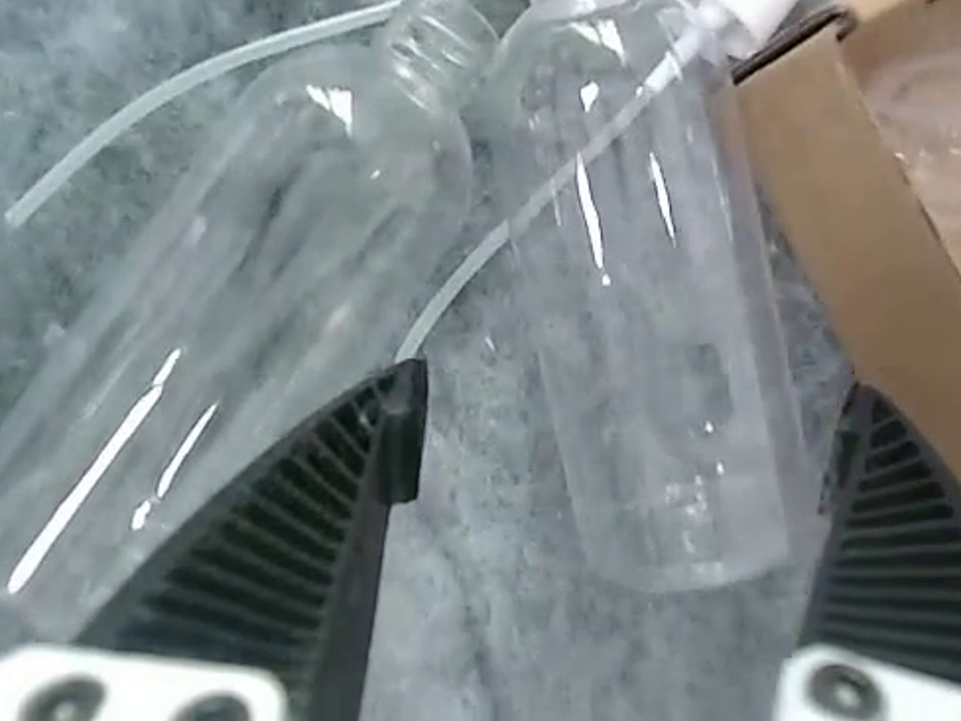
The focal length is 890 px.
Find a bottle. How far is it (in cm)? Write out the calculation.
Location: (268, 286)
Endpoints: (26, 618), (474, 11)
Apparent size = √((474 − 26)² + (618 − 11)²) = 754 px
Actual size ≈ 14.2 cm
Depth = focal length × actual size ÷ apparent size = 890 × 14.2 ÷ 754 = 16.8 cm
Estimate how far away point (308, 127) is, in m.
0.172
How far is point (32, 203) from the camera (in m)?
0.168
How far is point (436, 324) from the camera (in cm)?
18.0
